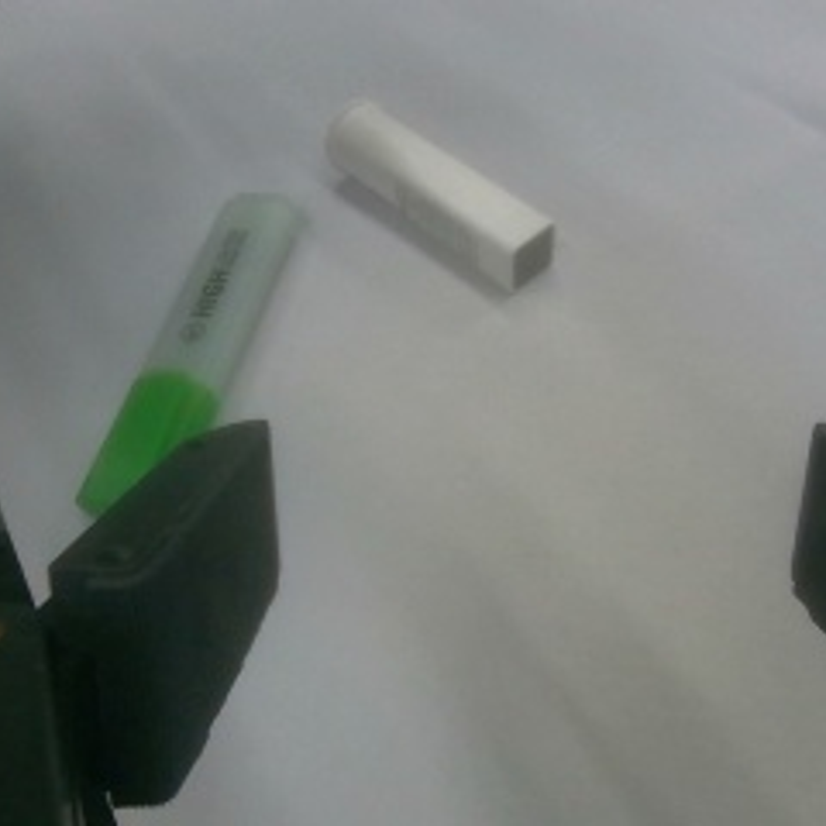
Give an estimate of the distance between the eraser near (449, 201) and the green highlighter near (170, 404).
Answer: 0.103 meters
To grasp the eraser near (449, 201), what opening width is needed?
Answer: 0.024 meters
For this image, determine the depth of the green highlighter.
Answer: 0.204 meters
